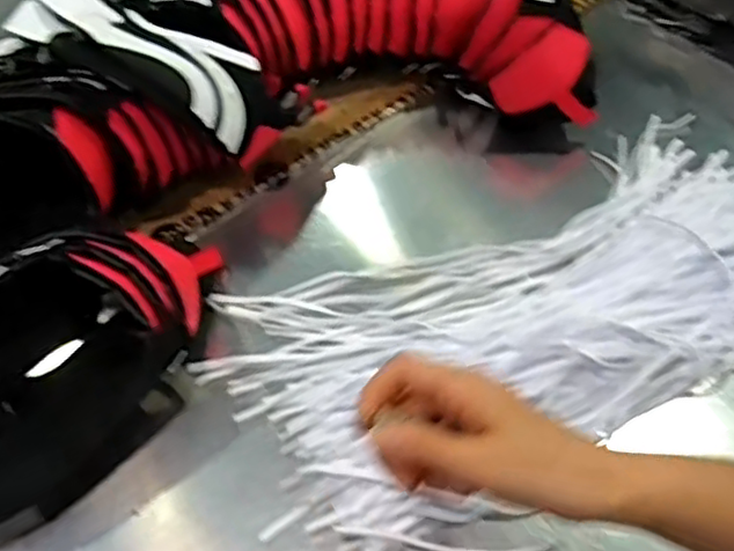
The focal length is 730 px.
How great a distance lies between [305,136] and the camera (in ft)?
2.283

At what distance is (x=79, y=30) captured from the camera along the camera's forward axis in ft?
1.788

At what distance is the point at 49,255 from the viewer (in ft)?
1.630

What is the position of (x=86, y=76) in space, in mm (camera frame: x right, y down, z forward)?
(-219, -156, 571)

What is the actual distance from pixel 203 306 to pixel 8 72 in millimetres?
243

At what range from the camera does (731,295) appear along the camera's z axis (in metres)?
0.535

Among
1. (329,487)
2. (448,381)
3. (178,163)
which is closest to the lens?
(448,381)

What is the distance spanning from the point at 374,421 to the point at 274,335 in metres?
0.216

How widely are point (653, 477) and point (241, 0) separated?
0.510 metres

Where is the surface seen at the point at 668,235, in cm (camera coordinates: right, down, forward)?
(23.7, -3.2, 56.2)

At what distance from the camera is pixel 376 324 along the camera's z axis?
0.567 metres

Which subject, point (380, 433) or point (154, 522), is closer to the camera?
point (380, 433)

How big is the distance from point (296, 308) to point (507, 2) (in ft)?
1.052

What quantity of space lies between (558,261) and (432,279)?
10.5 cm

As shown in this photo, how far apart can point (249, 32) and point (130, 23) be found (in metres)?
0.113

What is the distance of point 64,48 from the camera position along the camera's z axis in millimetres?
549

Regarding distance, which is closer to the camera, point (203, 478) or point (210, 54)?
point (203, 478)

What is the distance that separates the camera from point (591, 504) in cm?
33.9

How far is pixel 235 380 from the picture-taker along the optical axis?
1.816 ft

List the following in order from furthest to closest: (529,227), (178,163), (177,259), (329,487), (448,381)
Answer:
(529,227)
(178,163)
(177,259)
(329,487)
(448,381)

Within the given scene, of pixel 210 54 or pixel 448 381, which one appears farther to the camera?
pixel 210 54

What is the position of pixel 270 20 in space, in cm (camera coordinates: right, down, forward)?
(-8.6, -23.0, 64.7)

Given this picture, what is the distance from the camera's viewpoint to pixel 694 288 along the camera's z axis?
54.4 centimetres
